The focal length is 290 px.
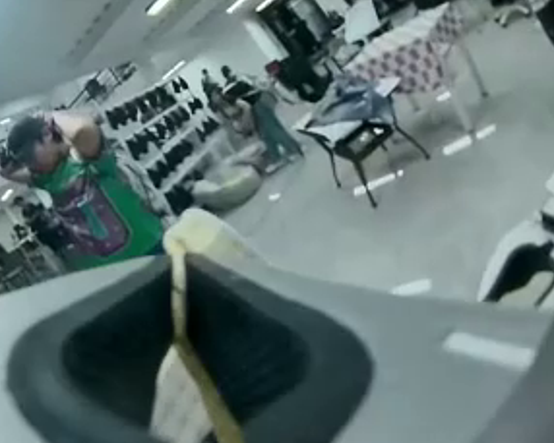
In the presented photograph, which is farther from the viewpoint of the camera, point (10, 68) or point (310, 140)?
point (310, 140)

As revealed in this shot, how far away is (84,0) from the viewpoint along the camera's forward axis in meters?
1.88

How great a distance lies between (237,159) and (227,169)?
0.851ft

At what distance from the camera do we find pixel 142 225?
114.4 centimetres

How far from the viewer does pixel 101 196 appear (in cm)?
103.0

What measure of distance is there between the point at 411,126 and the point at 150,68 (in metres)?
3.85

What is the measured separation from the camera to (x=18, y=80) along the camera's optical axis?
2183 mm

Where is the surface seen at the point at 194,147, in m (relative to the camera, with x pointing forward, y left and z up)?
(4.002, 1.140, 1.015)

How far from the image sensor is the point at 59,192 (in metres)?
0.98

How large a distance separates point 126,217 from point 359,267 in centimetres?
133.8

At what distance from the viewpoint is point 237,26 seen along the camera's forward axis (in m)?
4.34

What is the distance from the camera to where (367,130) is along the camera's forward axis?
2.34m

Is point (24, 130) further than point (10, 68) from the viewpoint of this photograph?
No

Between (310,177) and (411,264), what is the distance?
1665 millimetres

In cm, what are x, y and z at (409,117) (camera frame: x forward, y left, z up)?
(283.4, -134.4, 92.0)

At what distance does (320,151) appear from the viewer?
348.3 centimetres

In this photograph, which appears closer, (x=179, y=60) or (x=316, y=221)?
(x=316, y=221)

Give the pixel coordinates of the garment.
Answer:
[184, 349]
